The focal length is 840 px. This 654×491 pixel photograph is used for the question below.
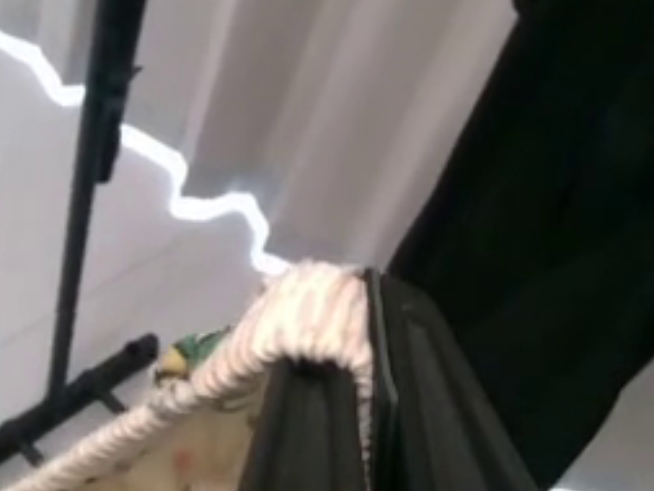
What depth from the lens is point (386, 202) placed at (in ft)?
4.583

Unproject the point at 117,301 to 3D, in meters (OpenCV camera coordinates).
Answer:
(-0.341, 0.090, 1.356)

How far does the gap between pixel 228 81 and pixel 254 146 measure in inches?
4.90

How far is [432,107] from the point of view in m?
1.280

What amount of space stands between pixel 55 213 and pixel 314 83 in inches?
19.26

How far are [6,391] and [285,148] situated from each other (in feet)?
2.036

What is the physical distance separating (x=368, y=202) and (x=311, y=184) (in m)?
0.107

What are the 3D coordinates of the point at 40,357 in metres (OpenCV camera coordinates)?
(-0.429, 0.167, 1.232)

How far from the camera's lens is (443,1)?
1199 millimetres

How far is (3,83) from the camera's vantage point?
1.610 m

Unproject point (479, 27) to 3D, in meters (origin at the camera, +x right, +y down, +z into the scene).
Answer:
(0.205, -0.295, 1.186)

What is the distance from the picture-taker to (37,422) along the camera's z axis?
113.4 cm

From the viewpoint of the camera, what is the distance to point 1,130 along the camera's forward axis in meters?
1.526

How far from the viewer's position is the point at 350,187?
1.427m

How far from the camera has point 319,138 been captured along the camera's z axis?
141.3cm

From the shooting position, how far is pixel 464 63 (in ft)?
4.003
